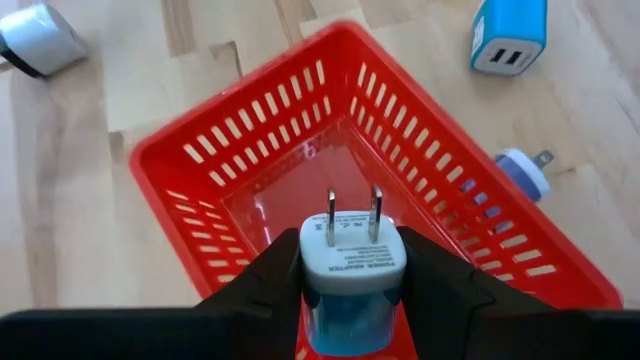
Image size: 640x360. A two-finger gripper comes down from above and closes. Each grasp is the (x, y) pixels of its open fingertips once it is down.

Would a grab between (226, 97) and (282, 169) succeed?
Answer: Yes

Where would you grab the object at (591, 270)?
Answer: [[159, 262], [269, 233]]

